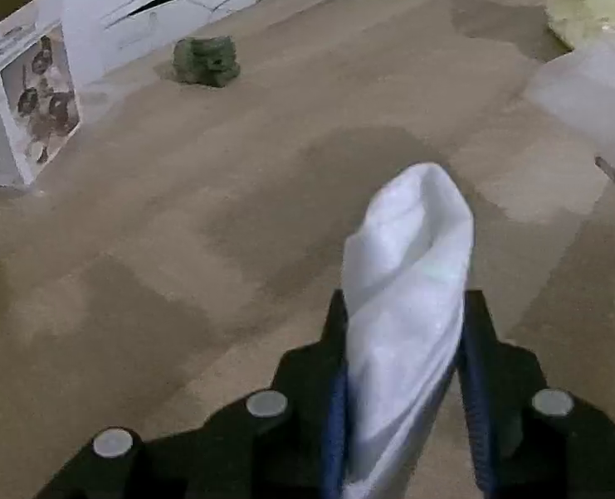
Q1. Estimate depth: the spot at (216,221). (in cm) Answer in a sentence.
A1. Relative to the camera, the spot at (216,221) sits at a depth of 29.8 centimetres.

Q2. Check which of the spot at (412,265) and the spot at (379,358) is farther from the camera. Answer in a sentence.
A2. As for the spot at (412,265) and the spot at (379,358), the farther away is the spot at (412,265).

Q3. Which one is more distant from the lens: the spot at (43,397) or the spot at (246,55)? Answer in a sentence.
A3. Comparing the spot at (246,55) and the spot at (43,397), the more distant object is the spot at (246,55).

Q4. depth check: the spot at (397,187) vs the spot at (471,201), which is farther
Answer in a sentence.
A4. Comparing the spot at (471,201) and the spot at (397,187), the more distant object is the spot at (471,201).

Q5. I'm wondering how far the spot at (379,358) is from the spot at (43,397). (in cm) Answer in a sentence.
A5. The segment joining the spot at (43,397) and the spot at (379,358) has a length of 20.4 centimetres.

